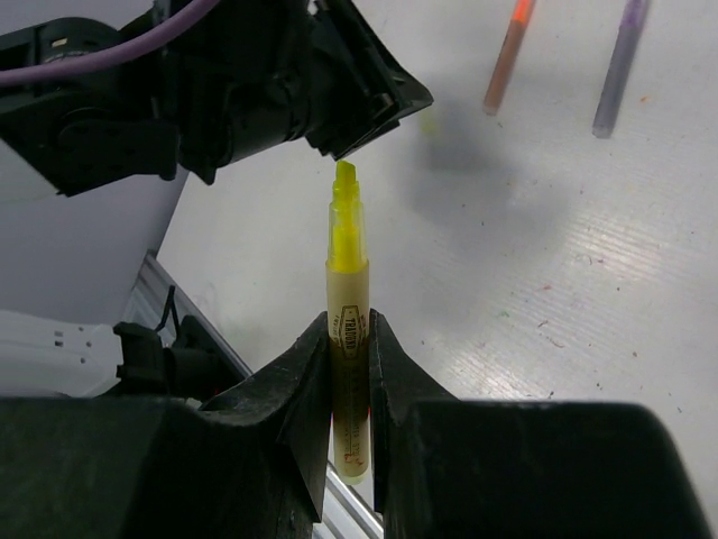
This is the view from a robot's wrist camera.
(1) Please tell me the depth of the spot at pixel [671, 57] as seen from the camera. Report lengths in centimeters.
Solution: 30.7
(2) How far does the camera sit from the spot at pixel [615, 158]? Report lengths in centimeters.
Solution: 32.0
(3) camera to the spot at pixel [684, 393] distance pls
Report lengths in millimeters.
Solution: 273
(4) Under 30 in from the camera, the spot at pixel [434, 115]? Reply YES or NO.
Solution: YES
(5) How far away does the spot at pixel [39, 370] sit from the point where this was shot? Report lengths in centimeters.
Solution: 38.3
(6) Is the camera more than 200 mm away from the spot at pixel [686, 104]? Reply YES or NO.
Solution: YES
